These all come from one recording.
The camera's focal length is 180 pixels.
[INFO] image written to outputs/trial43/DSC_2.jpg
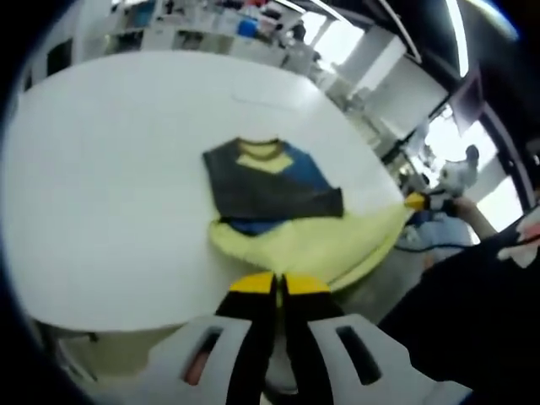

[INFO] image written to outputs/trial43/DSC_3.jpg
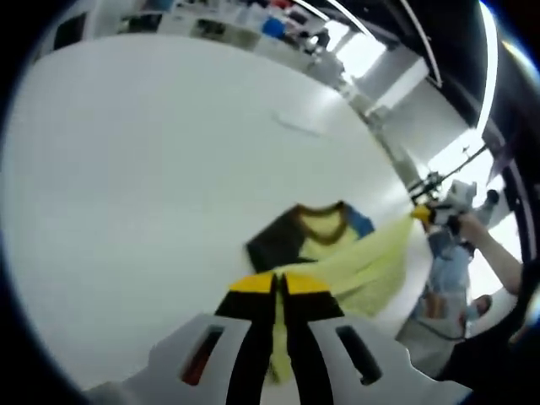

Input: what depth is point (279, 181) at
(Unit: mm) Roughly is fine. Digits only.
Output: 299
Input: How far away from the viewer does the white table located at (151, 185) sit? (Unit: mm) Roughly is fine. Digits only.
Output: 181
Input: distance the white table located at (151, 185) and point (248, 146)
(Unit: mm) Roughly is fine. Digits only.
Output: 177
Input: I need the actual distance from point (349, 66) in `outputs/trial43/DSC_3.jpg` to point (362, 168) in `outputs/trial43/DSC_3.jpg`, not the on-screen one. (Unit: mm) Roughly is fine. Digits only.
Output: 5032
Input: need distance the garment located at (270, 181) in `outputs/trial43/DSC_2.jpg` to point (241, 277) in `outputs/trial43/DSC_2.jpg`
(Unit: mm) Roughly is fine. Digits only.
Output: 212
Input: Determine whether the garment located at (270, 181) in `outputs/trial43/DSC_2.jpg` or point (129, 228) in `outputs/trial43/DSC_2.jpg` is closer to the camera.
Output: point (129, 228) in `outputs/trial43/DSC_2.jpg`
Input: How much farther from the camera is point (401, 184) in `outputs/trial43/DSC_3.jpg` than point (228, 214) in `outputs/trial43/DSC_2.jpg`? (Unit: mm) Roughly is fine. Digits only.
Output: 450
